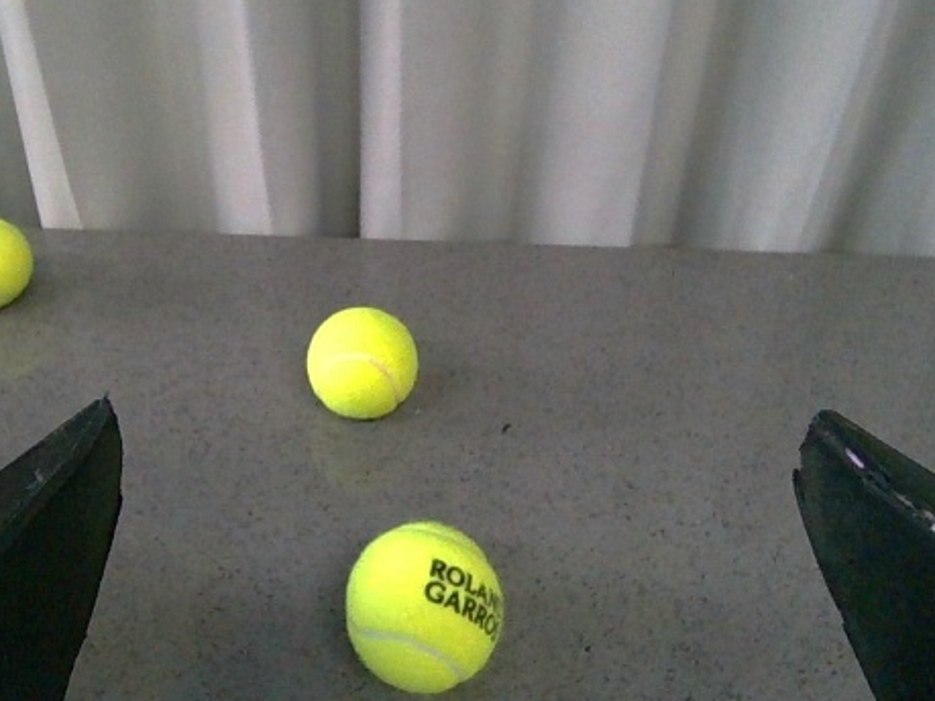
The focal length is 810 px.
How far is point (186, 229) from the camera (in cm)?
74.5
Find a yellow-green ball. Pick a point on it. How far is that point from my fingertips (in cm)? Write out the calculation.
Where the fingertips would meet: at (443, 428), depth ≈ 10.0 cm
Yellow-green ball: at (426, 604), depth ≈ 32.0 cm
Ahead = object depth - fingertip depth = 32.0 - 10.0 = 22.0 cm
Right of the fingertips ≈ 1.1 cm
Down from the fingertips ≈ 11.9 cm
Straight-line distance = √(ahead² + right² + down²) = √(22.0² + 1.1² + 11.9²) = 25.0 cm
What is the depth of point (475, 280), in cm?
65.1
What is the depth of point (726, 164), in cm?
69.2
